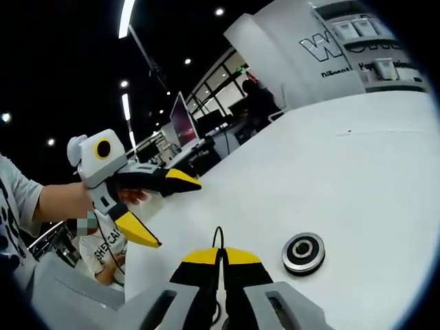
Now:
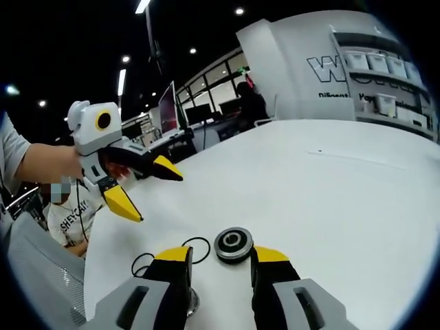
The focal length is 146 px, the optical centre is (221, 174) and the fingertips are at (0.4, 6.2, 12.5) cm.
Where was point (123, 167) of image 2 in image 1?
[137, 191]
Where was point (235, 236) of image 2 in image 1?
[306, 245]
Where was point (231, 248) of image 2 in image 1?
[303, 259]
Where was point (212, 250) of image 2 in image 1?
[279, 263]
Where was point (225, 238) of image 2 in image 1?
[294, 248]
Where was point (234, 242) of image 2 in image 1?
[305, 252]
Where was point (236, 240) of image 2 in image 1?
[307, 249]
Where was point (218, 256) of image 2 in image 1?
[287, 270]
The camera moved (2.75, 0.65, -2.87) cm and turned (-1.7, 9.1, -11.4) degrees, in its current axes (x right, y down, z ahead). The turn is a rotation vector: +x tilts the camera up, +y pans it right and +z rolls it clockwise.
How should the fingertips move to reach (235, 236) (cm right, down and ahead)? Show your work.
In image 1: (306, 245)
Lens distortion: too large to triangulate
Depth ≈ 14.6 cm
Right of the camera ≈ 1.5 cm
Down from the camera ≈ 6.7 cm
Offset = (right, down, depth) − fingertips = (1.5, 6.7, 14.6) − (0.4, 6.2, 12.5) = (1.1, 0.5, 2.1) cm
Between the fingers? no
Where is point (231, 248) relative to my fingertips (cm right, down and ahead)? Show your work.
In image 1: (303, 259)
Lens distortion: too large to triangulate
Depth ≈ 13.6 cm
Right of the camera ≈ 1.0 cm
Down from the camera ≈ 7.6 cm
Offset = (right, down, depth) − fingertips = (1.0, 7.6, 13.6) − (0.4, 6.2, 12.5) = (0.6, 1.4, 1.1) cm
Between the fingers? maybe
